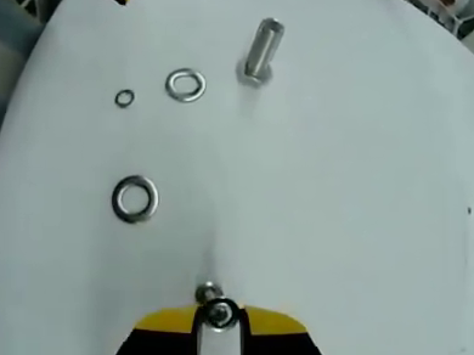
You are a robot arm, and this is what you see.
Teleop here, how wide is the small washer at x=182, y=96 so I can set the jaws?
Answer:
roughly 3.5cm
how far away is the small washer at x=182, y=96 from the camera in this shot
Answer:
roughly 20.8cm
